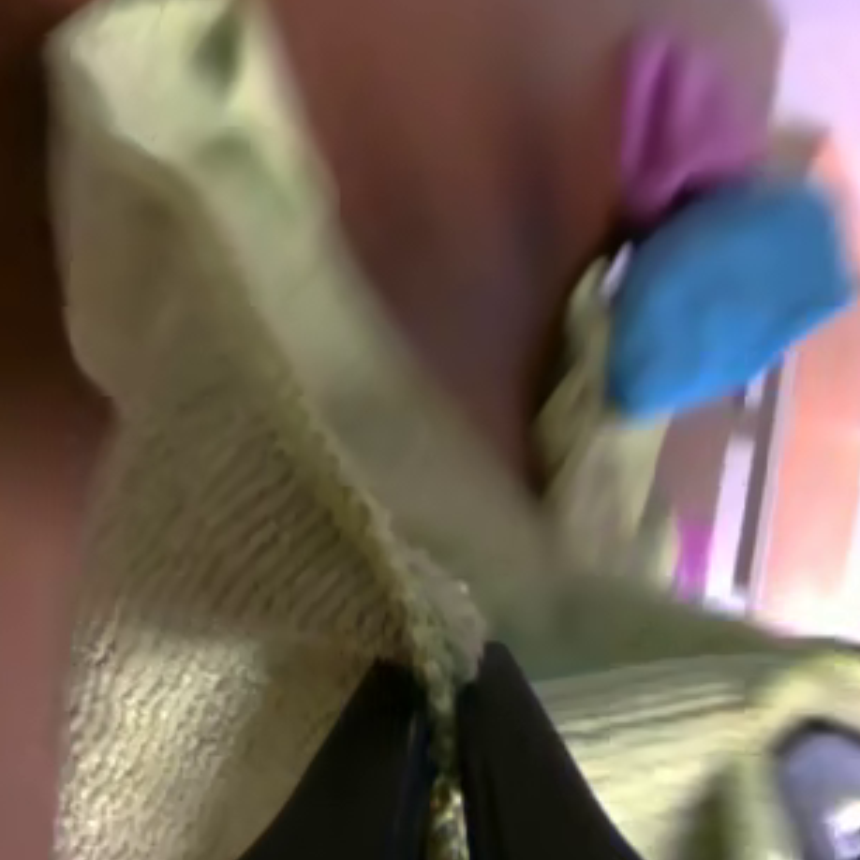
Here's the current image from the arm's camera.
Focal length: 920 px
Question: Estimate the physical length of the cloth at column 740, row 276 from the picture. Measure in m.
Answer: I'd say 0.158 m.

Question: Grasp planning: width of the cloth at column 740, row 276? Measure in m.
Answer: 0.099 m

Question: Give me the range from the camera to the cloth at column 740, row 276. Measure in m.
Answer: About 0.507 m.

